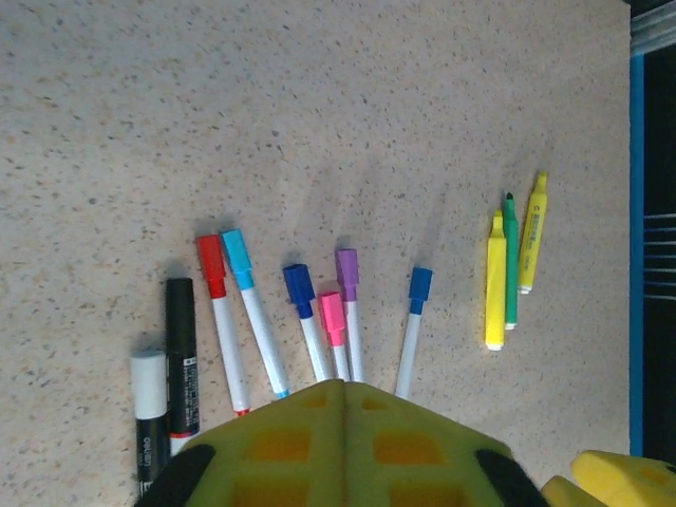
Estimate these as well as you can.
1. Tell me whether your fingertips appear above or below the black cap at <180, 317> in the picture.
Below.
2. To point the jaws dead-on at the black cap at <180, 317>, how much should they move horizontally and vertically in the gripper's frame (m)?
0.085 to the left / 0.054 down
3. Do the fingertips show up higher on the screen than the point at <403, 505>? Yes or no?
Yes.
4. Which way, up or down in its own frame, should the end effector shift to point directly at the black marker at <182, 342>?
down
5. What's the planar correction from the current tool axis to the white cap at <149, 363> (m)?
0.097 to the left / 0.069 down
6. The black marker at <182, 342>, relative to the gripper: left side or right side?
left
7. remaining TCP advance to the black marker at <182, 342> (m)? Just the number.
0.099
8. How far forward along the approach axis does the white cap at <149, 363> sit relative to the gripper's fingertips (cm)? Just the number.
8.7
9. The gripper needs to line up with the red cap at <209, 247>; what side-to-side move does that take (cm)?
7.3 to the left
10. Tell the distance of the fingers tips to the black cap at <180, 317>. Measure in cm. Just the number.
14.6
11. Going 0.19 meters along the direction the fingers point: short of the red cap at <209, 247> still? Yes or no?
No.
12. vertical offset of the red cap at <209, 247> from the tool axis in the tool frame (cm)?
2.6 down
